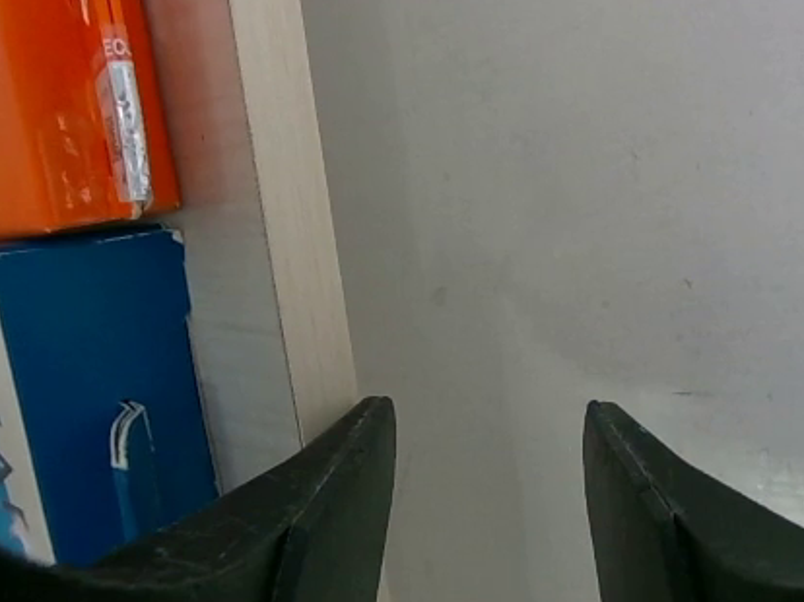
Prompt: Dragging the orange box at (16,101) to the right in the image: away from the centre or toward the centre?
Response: Toward the centre

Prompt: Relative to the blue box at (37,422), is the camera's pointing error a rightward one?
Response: Yes

